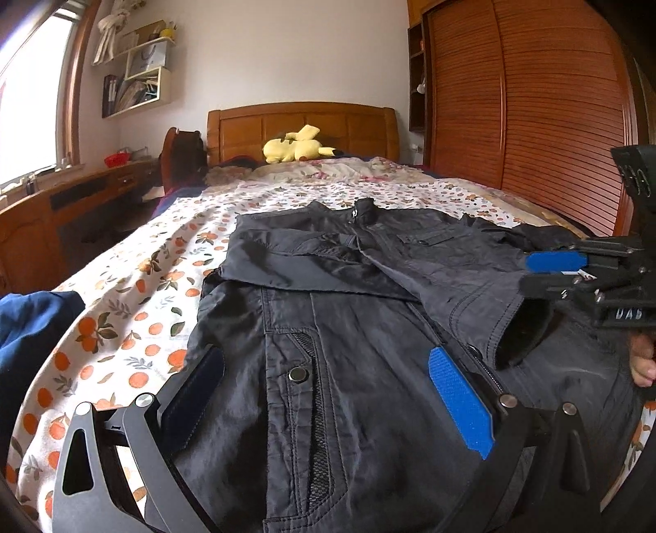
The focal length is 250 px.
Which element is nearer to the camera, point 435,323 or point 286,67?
point 435,323

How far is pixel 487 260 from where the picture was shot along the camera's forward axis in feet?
1.135

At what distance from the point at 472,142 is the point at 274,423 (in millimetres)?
1547

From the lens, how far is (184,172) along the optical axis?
1121 millimetres

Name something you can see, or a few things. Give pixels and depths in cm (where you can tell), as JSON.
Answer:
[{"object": "yellow plush toy", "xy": [297, 149], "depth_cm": 150.1}, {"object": "blue garment", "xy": [37, 328]}, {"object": "bed", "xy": [135, 287], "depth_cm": 27.8}, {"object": "black jacket", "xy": [369, 320], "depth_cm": 23.7}, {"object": "headboard", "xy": [303, 115], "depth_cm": 159.2}]

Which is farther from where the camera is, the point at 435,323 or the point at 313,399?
the point at 435,323

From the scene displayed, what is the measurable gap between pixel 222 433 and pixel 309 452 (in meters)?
0.056

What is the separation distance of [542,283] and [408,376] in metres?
0.122

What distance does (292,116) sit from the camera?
5.187ft

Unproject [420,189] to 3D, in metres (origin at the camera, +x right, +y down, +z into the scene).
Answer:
(0.395, -0.363, 0.965)

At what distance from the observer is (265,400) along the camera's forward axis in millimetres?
162

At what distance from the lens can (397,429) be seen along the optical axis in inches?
5.18

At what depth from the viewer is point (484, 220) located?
1.517 feet

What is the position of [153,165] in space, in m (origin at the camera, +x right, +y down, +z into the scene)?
(-1.282, -0.819, 1.420)

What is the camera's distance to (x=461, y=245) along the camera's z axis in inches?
15.90

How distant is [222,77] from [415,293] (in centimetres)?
210.5

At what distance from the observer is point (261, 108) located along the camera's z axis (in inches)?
60.08

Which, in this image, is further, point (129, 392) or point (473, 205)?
point (473, 205)
